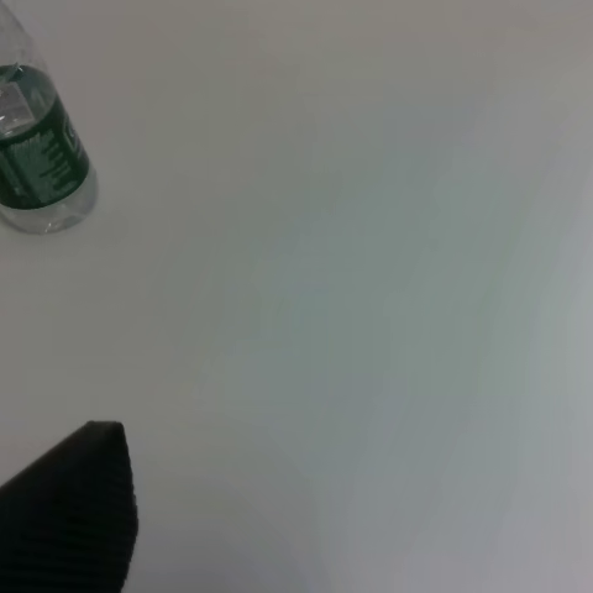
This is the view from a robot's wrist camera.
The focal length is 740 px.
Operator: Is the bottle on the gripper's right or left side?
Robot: I'm going with left.
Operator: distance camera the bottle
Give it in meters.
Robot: Roughly 0.354 metres from the viewpoint.
